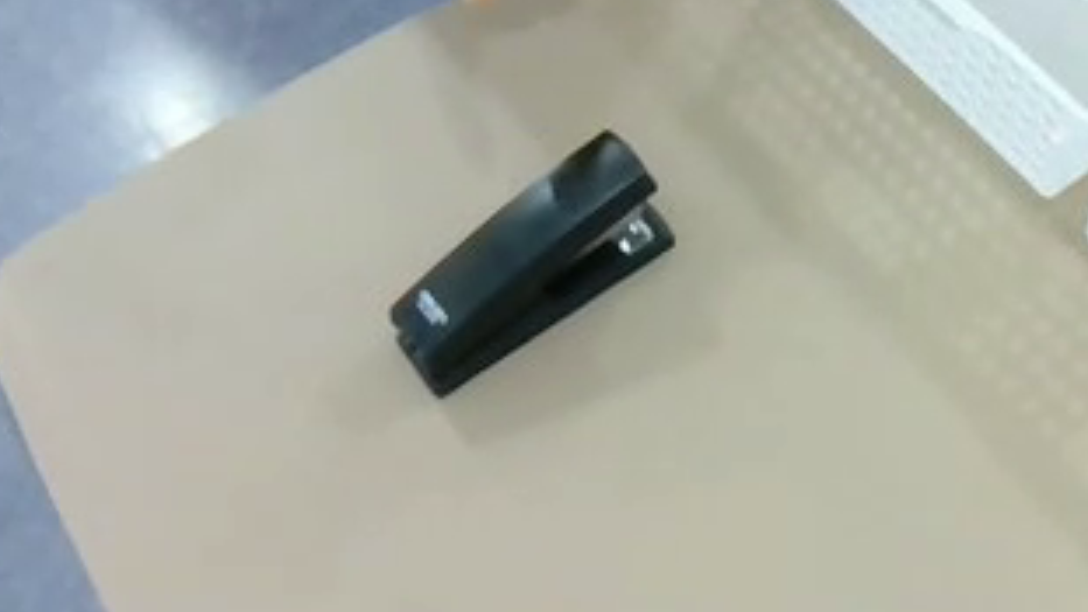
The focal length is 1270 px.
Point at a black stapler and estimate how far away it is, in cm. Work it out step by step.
Location: (578, 232)
Endpoints: (404, 345), (651, 180)
Apparent size = √((651 - 404)² + (345 - 180)²) = 297 px
Actual size ≈ 11.4 cm
Depth = focal length × actual size / apparent size = 1270 × 11.4 / 297 = 48.7 cm
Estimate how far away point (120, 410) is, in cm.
48.3
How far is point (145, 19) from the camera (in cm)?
178.6
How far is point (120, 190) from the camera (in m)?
0.537
